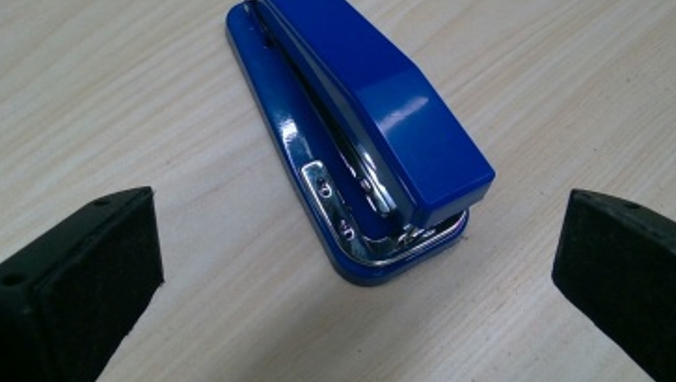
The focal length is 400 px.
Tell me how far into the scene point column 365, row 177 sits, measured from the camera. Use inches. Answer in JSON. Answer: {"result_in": 5.6}
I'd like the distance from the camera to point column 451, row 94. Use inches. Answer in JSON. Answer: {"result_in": 7.3}
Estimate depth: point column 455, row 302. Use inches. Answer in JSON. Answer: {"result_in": 6.0}
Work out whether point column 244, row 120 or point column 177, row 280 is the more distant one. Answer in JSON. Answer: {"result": "point column 244, row 120"}
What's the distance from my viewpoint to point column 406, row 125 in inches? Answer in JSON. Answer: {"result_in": 4.3}
